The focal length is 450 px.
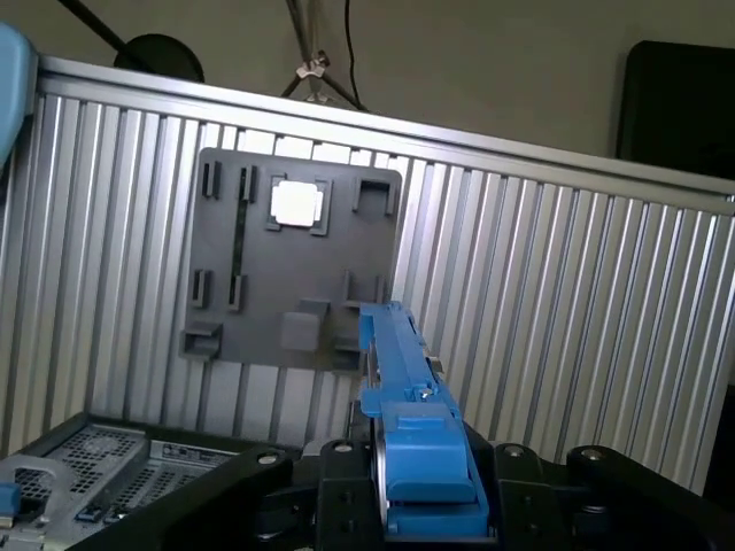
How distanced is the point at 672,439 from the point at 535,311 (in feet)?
0.730

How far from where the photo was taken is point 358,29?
1.232m

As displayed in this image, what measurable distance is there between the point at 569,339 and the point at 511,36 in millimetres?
1089

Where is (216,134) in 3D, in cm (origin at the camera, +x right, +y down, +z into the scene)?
(-15.7, -14.7, 45.9)

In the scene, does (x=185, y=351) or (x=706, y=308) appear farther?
(x=706, y=308)

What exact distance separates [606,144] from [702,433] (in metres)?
1.021

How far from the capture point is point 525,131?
1289mm

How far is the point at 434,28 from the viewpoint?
1.244 meters

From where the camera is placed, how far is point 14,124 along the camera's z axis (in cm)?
41.5

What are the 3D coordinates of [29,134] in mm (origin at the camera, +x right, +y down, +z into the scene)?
(-344, -145, 450)

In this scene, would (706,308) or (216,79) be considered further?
(216,79)

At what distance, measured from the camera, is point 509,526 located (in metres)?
0.075

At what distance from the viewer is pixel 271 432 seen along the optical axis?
1.599 feet

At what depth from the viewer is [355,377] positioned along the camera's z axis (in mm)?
488

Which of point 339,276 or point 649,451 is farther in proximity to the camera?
point 649,451

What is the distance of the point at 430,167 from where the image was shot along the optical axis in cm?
47.5

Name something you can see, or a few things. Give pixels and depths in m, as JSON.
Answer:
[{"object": "small square silver chip", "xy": [296, 203], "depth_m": 0.448}]

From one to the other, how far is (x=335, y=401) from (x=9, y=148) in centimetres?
40.3
